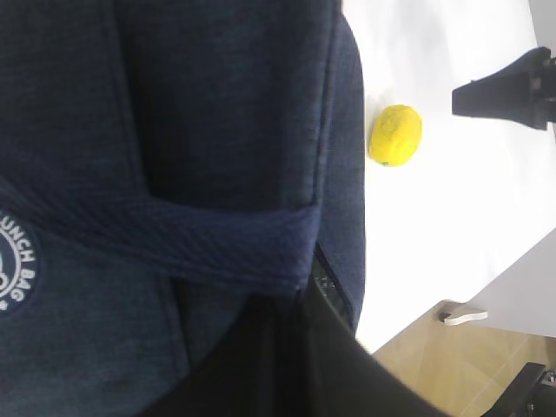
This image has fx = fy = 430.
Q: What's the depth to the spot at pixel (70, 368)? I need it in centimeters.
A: About 12.0 cm from the camera.
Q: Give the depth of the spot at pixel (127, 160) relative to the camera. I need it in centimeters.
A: I'd estimate 11.8 cm.
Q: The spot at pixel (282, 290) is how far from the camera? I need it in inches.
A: It's 4.1 in away.
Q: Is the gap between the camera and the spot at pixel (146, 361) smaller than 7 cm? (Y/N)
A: N
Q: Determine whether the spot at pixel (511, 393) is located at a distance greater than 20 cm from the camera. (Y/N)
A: Y
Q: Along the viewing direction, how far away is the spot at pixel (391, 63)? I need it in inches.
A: Around 13.8 in.
